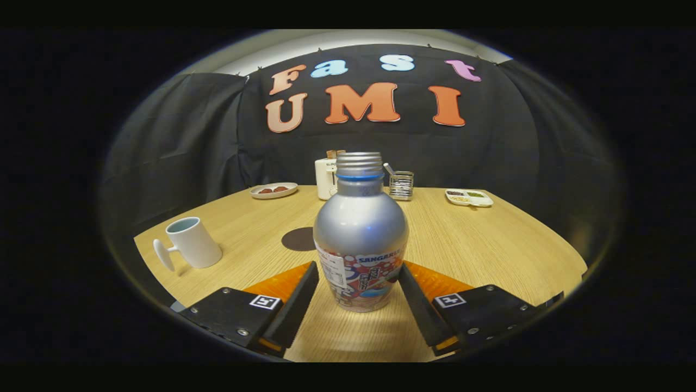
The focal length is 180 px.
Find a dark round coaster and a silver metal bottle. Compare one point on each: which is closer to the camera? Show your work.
Dark round coaster: at (297, 239), depth ≈ 34.1 cm
Silver metal bottle: at (360, 234), depth ≈ 10.6 cm
Compare the depths: 10.6 < 34.1
Closer to the camera: silver metal bottle
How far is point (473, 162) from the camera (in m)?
0.698
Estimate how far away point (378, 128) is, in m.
0.766
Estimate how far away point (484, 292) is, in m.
0.070
